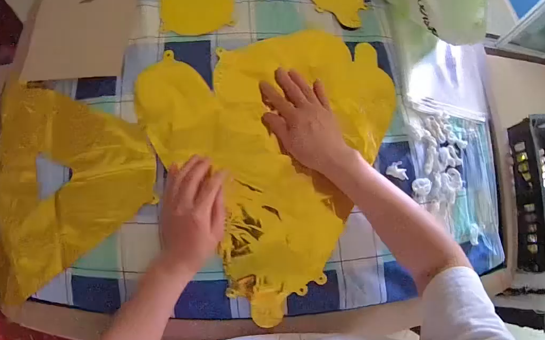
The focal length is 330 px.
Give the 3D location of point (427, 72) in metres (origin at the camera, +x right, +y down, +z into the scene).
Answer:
(0.280, -0.164, 0.515)

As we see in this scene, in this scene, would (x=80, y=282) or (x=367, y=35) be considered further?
(x=367, y=35)

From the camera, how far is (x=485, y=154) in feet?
1.71

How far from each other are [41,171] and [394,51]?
599 millimetres

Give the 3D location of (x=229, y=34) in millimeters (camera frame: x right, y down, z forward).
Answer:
(-64, -211, 475)

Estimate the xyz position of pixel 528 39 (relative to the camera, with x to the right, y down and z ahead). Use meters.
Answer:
(1.984, -0.897, 1.749)

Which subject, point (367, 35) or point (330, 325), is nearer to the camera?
point (330, 325)

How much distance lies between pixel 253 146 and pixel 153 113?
5.87 inches

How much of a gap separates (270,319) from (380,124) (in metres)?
0.32

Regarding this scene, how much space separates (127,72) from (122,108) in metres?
0.06

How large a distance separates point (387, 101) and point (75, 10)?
1.794 ft

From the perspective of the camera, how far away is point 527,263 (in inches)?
21.15

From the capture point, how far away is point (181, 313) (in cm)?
38.9

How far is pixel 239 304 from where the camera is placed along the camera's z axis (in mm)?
402

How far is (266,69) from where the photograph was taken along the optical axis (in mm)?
476

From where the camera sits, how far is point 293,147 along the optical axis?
17.77 inches

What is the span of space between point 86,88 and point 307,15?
377mm

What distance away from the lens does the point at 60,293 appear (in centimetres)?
36.9

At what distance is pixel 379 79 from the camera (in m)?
0.49

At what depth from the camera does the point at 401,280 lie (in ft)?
1.46
